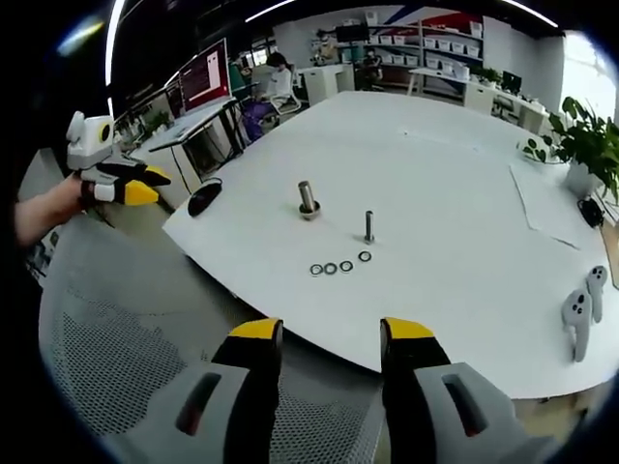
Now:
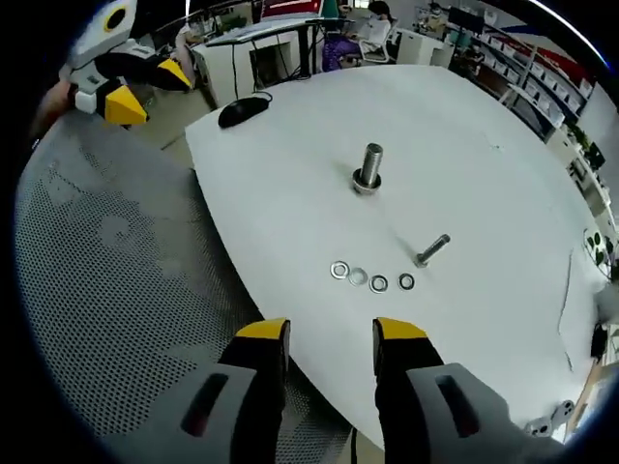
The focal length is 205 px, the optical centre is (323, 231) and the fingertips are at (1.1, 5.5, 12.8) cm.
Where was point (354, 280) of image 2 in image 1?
[328, 271]
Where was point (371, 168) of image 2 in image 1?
[308, 198]
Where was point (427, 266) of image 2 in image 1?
[374, 240]
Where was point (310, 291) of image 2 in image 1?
[302, 292]
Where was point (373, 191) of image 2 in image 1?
[317, 213]
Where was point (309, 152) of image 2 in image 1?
[265, 207]
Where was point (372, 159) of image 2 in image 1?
[305, 192]
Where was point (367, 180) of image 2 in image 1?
[309, 208]
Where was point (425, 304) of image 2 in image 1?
[385, 264]
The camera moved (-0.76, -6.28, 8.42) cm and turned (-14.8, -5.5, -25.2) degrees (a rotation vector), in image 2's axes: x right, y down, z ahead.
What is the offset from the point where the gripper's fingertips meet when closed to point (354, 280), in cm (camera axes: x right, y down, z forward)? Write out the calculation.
Same point in image 1: (328, 271)
Lens distortion: small
Corrected for the turn = (328, 271) rotated by (14.8, 5.5, 25.2) degrees = (341, 222)
Parallax in y = 222 - 280 = -58 px
Pixels from centre = 222 - 231 = -9 px
Depth = (focal length · move down - pixels from centre · move ahead) / parallax = (205 · (-6.28) - (-9) · 8.42) / (-58) = (-1287.4 - (-75.78)) / (-58) = -1211.62 / (-58) = 20.9 cm
Right of the camera ≈ 3.3 cm
Down from the camera ≈ 5.2 cm
Offset = (right, down, depth) - fingertips = (3.3, 5.2, 20.9) - (1.1, 5.5, 12.8) = (2.2, -0.3, 8.1) cm
If I closed now, would that point be between the fingertips? no
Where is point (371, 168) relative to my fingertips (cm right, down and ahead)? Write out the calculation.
Same point in image 1: (308, 198)
Lens distortion: too large to triangulate
Depth by eye ≈ 22.2 cm
Right of the camera ≈ 5.5 cm
Down from the camera ≈ -7.2 cm
Offset = (right, down, depth) - fingertips = (5.5, -7.2, 22.2) - (1.1, 5.5, 12.8) = (4.4, -12.7, 9.4) cm
If I closed now, would that point be between the fingertips? no
